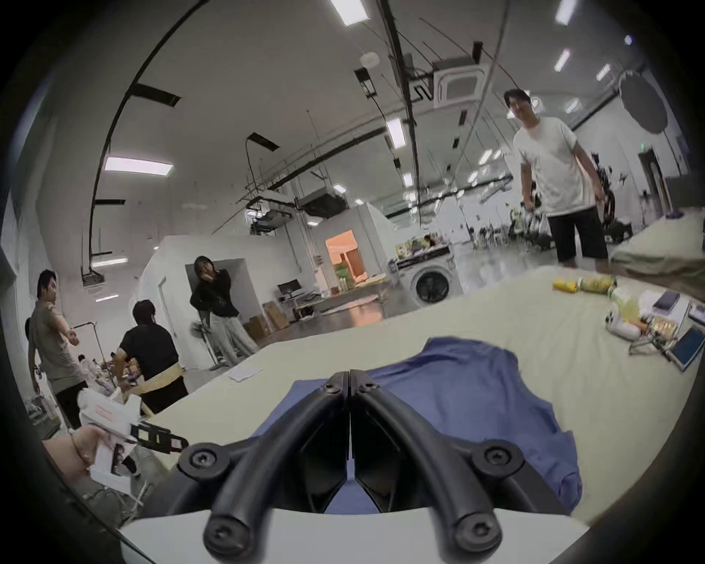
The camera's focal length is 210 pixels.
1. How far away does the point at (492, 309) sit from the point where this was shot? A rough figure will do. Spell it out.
Seventy-one centimetres.
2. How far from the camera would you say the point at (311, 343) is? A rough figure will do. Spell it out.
One hundred twenty-one centimetres.
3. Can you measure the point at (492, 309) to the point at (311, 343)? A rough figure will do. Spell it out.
Ninety-eight centimetres.
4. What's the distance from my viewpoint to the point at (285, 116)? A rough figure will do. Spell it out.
Four hundred eleven centimetres.
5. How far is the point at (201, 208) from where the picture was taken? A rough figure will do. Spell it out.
Six hundred forty-seven centimetres.
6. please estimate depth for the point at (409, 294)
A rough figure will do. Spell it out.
Two hundred fifteen centimetres.
